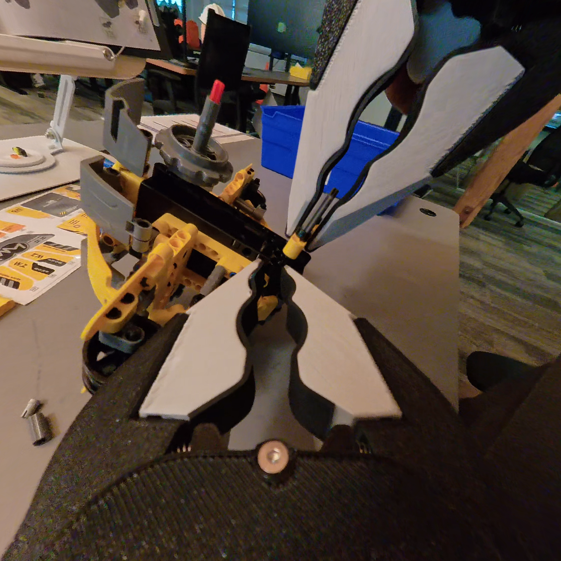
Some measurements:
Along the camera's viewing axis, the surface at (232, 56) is 188.4 cm out.
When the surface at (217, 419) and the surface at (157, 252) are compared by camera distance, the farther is the surface at (157, 252).
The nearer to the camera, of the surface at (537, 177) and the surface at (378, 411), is the surface at (378, 411).
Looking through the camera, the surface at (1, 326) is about 18.4 cm away.
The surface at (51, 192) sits 32.8 cm from the camera.
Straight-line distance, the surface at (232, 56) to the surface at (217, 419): 243.6 cm.
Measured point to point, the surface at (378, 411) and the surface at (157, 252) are 9.8 cm apart.
